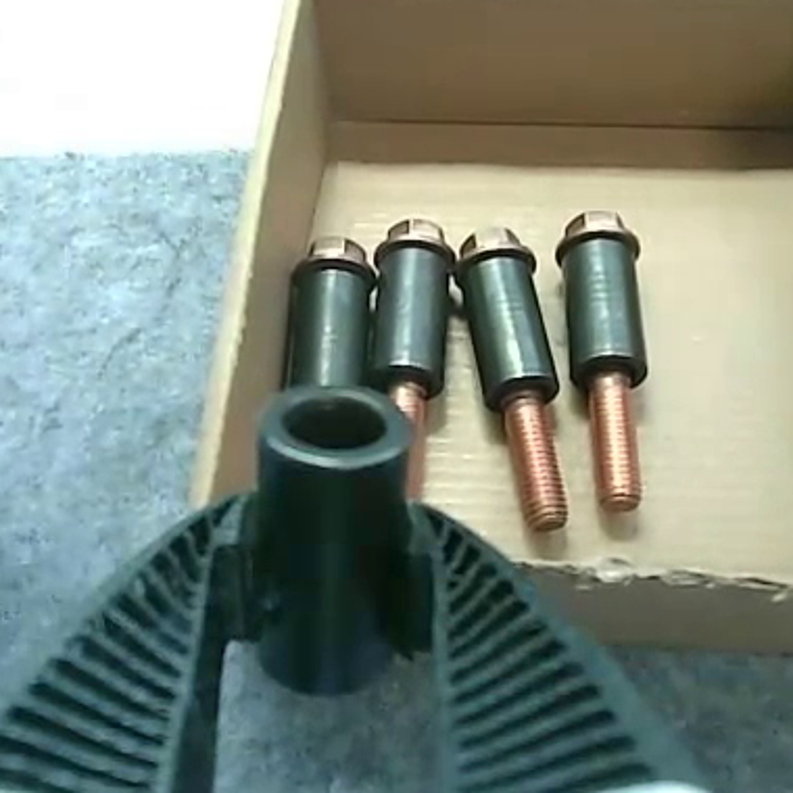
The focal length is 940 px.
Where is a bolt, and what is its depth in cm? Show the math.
Position in the image: (518, 380)
Endpoints: (488, 231), (545, 530)
Size in pixels = √((545 - 488)² + (530 - 231)²) = 304 px
True size ≈ 7.4 cm
Depth = focal length · true size / size in pixels = 940 · 7.4 / 304 = 22.9 cm
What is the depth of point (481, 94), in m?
0.269
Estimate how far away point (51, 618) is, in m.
0.202
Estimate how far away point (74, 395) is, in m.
0.232
